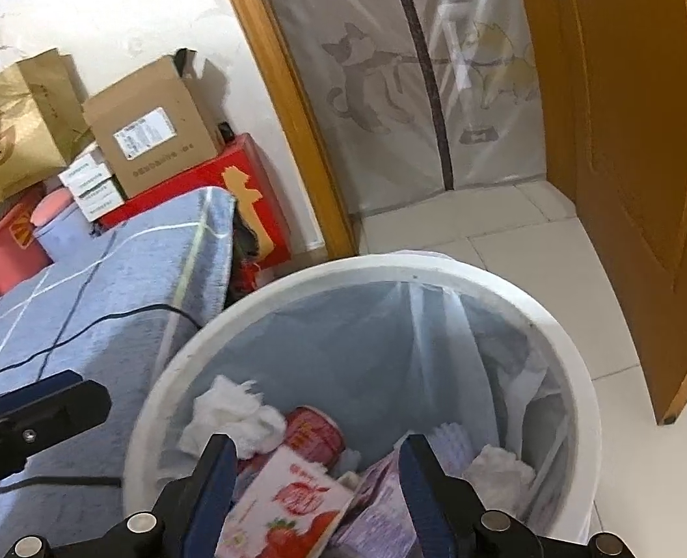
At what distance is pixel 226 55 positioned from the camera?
85.0cm

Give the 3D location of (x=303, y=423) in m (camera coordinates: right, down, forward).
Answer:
(-0.026, 0.096, 0.253)

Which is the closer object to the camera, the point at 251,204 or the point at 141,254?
the point at 141,254

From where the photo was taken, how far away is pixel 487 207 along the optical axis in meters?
1.31

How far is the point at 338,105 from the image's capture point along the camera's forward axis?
1.21m

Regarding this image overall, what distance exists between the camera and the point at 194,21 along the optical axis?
0.79 meters

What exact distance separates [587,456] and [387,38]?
1.27m

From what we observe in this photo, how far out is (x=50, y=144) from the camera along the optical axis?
70.6 cm

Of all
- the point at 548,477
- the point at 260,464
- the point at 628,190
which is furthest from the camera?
the point at 628,190

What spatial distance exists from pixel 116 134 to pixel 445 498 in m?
0.94

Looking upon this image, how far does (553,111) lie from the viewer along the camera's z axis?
3.643 ft

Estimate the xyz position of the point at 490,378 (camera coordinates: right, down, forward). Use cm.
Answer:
(9.6, 6.1, 24.1)

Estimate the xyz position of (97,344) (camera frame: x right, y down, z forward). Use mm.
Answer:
(-208, 48, 289)

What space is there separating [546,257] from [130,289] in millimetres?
1035

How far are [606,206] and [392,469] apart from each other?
3.209 feet

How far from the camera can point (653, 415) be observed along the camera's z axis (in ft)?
1.90

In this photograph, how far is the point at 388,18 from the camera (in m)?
1.05

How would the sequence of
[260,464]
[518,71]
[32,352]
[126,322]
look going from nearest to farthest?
[260,464] < [126,322] < [32,352] < [518,71]

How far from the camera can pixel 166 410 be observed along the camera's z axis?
8.45 inches

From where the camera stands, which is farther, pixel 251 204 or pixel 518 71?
pixel 518 71

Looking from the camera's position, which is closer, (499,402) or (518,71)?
(499,402)

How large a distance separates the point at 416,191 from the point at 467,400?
1243 millimetres

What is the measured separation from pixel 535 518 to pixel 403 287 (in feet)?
0.54
